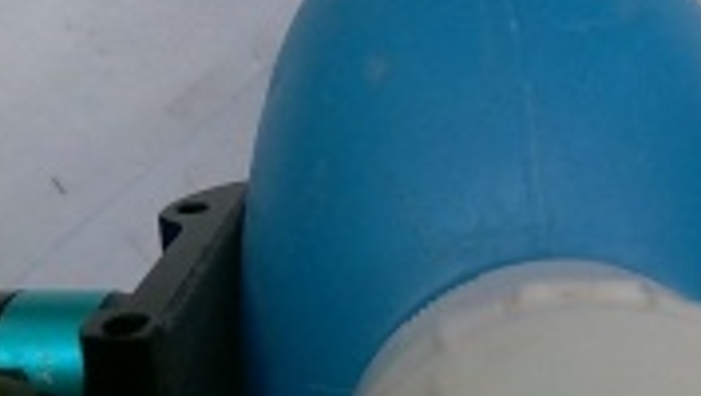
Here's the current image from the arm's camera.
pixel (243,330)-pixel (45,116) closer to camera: pixel (243,330)
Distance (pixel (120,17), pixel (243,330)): 16.1 centimetres
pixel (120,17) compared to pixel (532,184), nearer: pixel (532,184)
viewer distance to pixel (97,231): 24.1 centimetres
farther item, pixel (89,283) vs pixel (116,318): pixel (89,283)
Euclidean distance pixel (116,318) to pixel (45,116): 17.2 centimetres
